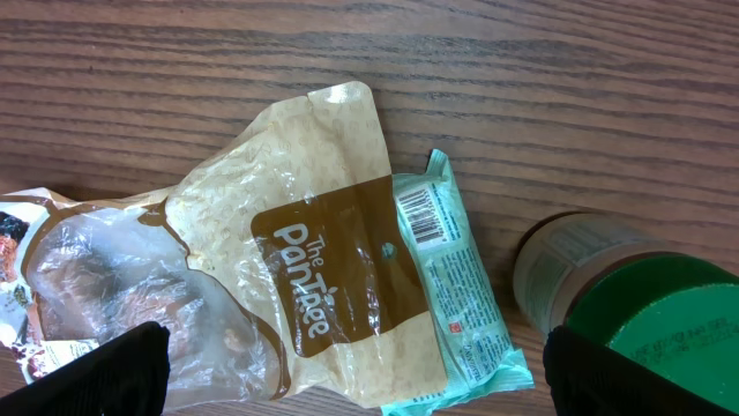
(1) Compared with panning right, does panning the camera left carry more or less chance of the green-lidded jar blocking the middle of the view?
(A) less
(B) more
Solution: A
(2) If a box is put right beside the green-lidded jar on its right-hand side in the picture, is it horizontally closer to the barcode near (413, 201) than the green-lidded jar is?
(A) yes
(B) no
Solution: B
